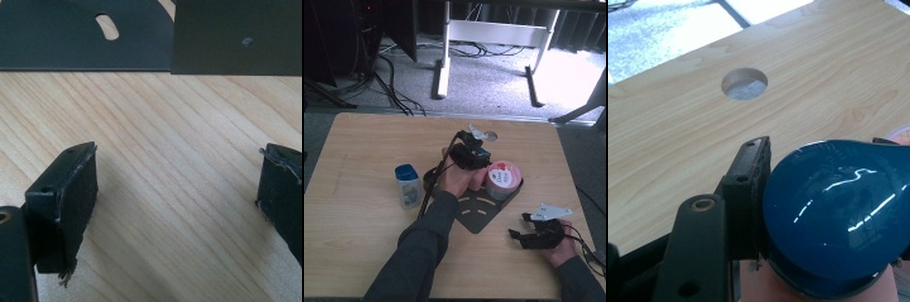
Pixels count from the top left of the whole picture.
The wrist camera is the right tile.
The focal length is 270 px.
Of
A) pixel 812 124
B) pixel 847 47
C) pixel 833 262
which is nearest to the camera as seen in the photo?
pixel 833 262

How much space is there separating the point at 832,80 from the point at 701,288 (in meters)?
0.275

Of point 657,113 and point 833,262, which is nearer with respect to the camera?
point 833,262

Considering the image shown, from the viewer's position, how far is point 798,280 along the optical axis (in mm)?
77

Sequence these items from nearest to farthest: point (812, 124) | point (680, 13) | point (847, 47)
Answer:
point (812, 124)
point (847, 47)
point (680, 13)

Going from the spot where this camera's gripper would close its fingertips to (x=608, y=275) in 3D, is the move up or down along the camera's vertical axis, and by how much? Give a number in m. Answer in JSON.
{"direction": "down", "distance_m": 0.017}

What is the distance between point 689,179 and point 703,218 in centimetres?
17.5

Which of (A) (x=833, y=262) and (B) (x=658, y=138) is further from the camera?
(B) (x=658, y=138)

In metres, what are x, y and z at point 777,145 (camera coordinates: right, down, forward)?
(0.017, -0.005, 0.250)

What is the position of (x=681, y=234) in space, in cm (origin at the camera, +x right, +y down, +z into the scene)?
(-1.7, 1.9, 6.5)

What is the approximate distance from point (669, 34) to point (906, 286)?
1504 millimetres

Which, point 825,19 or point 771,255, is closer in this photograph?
point 771,255

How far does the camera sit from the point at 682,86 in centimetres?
30.4

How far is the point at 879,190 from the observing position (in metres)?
0.070

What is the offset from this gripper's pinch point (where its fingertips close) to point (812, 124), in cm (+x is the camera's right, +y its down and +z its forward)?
(2.7, -3.2, 14.7)

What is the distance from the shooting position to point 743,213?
0.259 feet

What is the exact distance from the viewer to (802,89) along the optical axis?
0.285 metres

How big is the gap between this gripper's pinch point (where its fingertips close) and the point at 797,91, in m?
0.188

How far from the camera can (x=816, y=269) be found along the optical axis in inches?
2.67

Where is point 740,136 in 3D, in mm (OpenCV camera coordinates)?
(-16, -13, 259)

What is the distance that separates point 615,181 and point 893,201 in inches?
9.23

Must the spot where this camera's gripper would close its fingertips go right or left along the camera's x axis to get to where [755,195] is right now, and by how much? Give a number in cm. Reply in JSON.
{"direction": "left", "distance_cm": 2.6}

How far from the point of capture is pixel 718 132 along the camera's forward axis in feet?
0.867

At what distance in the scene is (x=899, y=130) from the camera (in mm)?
159

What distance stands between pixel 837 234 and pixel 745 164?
37 mm

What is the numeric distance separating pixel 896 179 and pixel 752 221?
1.67 inches

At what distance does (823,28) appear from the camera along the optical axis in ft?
1.120
